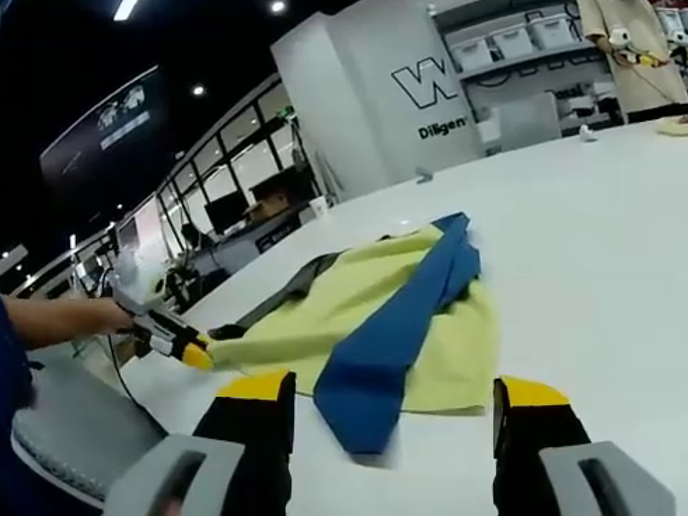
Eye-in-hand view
[INFO] depth to the spot at (468, 435): 15 cm
[INFO] depth order the spot at (336, 124) vs the spot at (156, 199) - farther: the spot at (336, 124)
[INFO] the spot at (468, 435) ↔ the spot at (521, 386) distance: 9 cm
[INFO] the spot at (521, 386) depth (from camera): 8 cm
[INFO] the spot at (285, 125) camera range: 377 cm
[INFO] closer: the spot at (499, 403) or the spot at (485, 177): the spot at (499, 403)
